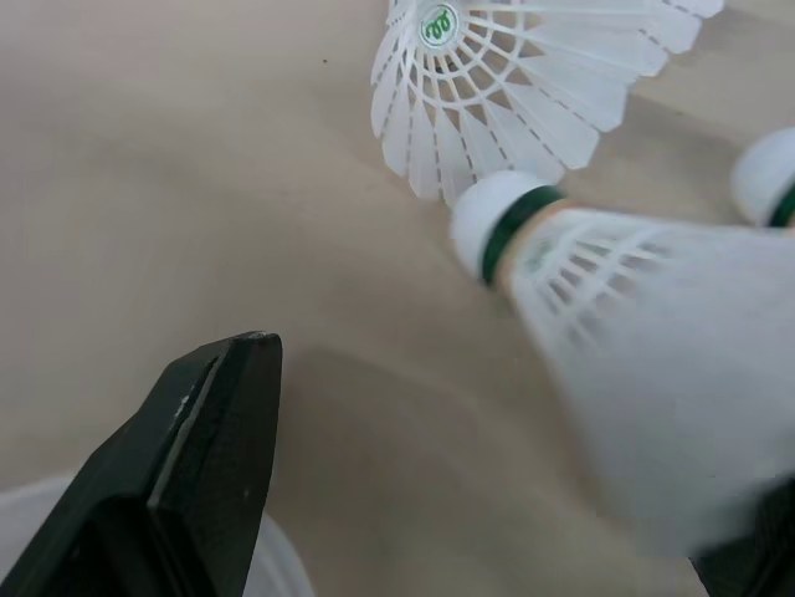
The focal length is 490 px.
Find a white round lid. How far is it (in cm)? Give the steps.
Location: (485, 204)
Edges: (457, 255), (517, 171)
Apparent size = sqrt((517 - 457)^2 + (255 - 171)^2) = 103 px
True size: about 2.2 cm
Depth = focal length * true size / apparent size = 490 * 2.2 / 103 = 10.5 cm
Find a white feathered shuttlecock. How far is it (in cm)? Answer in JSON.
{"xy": [490, 87], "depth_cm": 12.5}
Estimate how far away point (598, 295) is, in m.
0.080
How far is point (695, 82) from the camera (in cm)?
12.7
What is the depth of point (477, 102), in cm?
12.5
